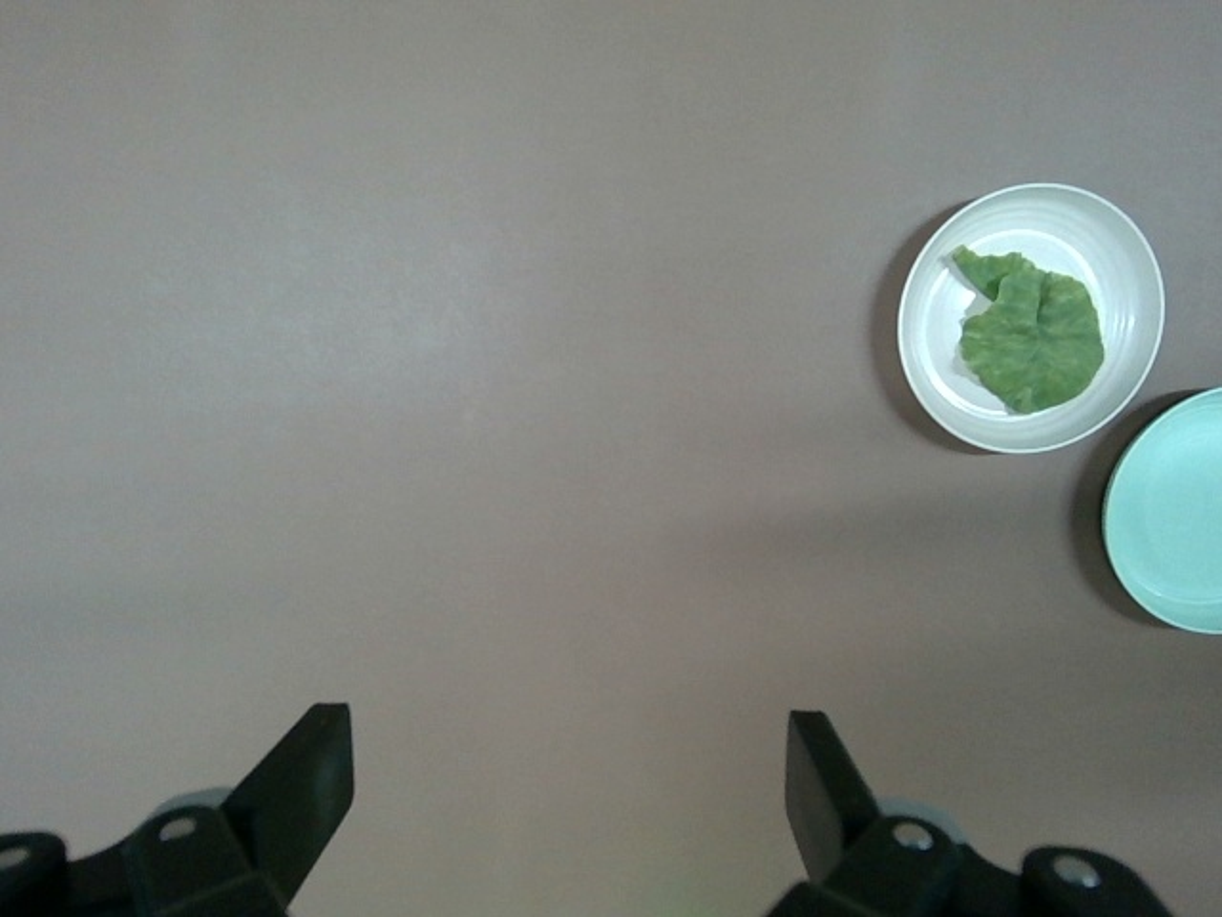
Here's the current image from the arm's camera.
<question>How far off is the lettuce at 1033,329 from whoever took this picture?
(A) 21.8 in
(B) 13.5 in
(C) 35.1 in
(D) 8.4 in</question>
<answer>A</answer>
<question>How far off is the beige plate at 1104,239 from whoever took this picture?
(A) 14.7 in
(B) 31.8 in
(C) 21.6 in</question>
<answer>C</answer>
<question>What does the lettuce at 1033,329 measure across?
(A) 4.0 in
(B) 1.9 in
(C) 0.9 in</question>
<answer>A</answer>
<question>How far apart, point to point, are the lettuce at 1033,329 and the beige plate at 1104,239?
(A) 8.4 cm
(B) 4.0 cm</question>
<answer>A</answer>
